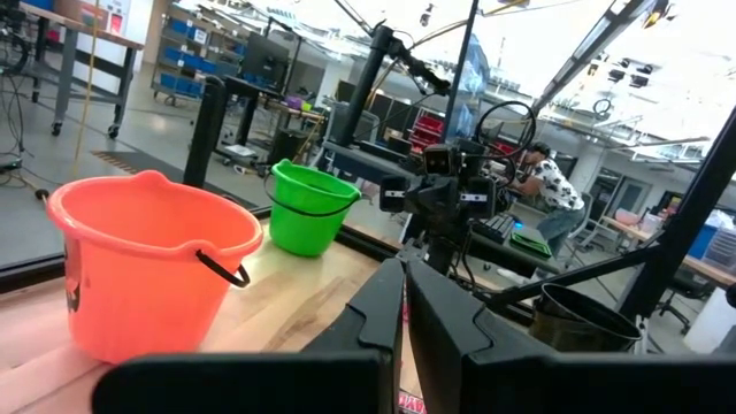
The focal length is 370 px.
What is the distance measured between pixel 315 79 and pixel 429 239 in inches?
196.38

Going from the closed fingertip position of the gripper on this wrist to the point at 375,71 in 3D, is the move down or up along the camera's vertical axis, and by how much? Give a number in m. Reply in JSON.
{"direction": "up", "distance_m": 0.452}

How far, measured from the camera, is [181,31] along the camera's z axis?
5312 mm

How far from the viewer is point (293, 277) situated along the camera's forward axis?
587mm

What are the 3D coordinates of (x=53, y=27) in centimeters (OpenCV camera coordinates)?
(-304.4, -175.9, 353.4)

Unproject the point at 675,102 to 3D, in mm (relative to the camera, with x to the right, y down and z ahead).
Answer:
(3559, -1260, 4308)

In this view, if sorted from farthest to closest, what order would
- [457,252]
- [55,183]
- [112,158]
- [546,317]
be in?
[112,158], [55,183], [457,252], [546,317]

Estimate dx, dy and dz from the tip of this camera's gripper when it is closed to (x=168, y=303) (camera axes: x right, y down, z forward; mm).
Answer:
(-172, 55, 186)

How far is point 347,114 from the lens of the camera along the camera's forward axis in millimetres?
1214

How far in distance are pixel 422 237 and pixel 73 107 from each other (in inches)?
184.82

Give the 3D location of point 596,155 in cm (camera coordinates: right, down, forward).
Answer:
(289.1, -70.4, 475.1)

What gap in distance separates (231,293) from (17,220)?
2222mm

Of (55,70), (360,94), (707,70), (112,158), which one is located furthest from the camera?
(707,70)

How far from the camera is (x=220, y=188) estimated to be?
3555 millimetres

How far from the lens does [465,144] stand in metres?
0.64

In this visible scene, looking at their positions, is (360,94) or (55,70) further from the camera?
(55,70)

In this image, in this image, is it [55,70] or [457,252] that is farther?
[55,70]

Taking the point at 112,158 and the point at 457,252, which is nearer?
the point at 457,252

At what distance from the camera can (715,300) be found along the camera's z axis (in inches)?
137.61

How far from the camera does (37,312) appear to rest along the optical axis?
35.0cm

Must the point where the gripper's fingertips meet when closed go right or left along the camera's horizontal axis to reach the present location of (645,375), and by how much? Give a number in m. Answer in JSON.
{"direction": "right", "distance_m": 0.016}

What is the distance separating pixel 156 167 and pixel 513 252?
3387 millimetres

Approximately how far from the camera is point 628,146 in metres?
4.58

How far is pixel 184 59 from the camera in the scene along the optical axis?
527.8cm

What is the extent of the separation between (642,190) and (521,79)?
6.832ft

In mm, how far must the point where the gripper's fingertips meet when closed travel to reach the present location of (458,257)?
669

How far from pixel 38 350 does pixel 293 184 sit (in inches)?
14.65
